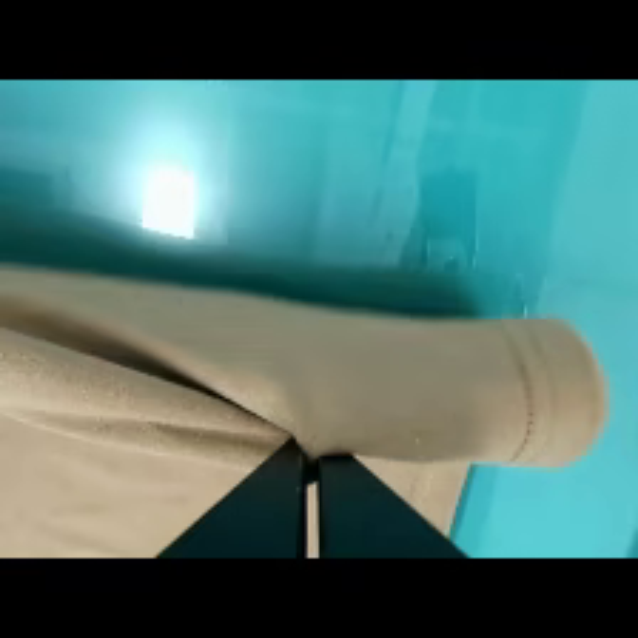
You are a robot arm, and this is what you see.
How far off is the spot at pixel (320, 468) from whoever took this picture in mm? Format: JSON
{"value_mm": 144}
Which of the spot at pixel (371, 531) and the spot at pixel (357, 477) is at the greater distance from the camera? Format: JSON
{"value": "spot at pixel (357, 477)"}
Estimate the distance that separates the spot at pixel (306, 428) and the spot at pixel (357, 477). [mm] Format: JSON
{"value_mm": 28}
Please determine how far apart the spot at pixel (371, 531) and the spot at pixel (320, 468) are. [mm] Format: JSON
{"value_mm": 34}
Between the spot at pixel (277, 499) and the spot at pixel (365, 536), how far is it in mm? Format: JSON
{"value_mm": 22}
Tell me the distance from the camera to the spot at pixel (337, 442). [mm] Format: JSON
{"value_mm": 154}
